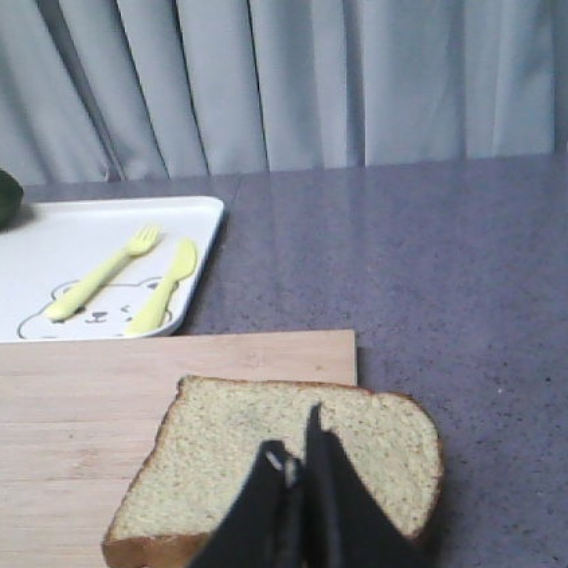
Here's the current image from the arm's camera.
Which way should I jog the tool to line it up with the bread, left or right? left
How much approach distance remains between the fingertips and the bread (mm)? 200
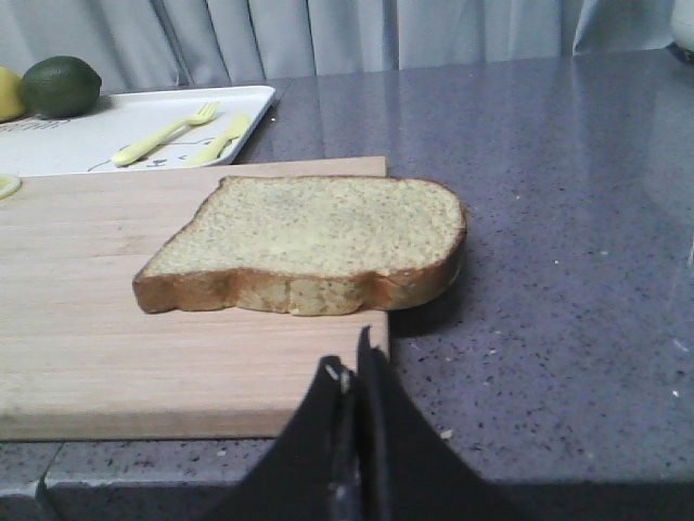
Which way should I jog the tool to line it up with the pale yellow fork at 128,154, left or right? left
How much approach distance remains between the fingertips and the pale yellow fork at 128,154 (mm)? 358
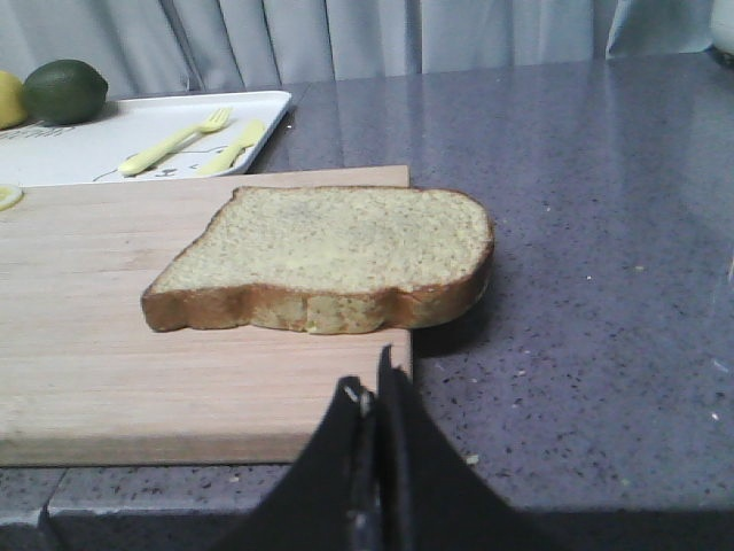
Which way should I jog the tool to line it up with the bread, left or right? left
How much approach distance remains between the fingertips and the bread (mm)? 135
